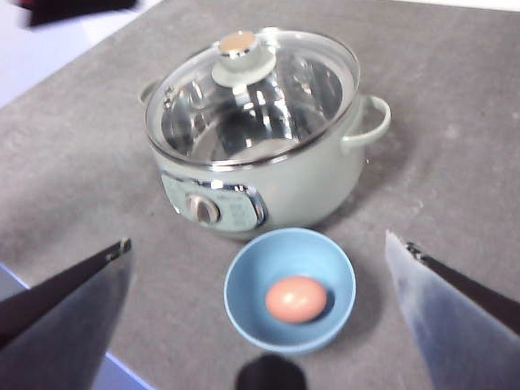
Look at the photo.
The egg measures 6 cm across.
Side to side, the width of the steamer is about 25 cm.
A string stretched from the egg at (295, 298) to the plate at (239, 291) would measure 6 cm.
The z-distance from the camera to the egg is 38 cm.
